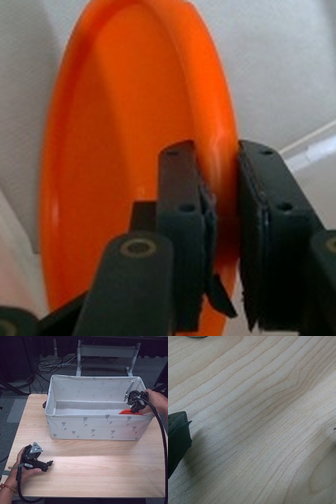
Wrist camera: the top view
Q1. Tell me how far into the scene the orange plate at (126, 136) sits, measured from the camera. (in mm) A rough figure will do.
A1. 194

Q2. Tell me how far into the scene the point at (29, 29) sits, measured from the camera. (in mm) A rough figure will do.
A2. 215

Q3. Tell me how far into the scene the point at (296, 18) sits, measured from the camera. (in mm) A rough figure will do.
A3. 248

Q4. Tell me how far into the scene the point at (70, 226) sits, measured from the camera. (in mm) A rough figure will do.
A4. 230

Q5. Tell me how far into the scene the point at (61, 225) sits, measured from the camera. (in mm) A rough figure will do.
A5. 235

